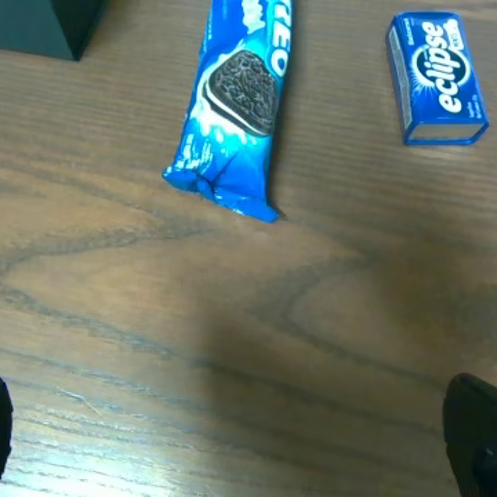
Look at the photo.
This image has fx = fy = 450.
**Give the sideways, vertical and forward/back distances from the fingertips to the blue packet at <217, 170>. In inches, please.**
Left 0.1 inches, up 0.8 inches, forward 4.8 inches.

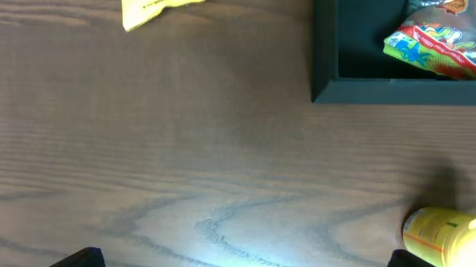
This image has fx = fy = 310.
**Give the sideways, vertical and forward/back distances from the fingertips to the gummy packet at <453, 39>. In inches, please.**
Right 7.1 inches, up 1.9 inches, forward 8.1 inches.

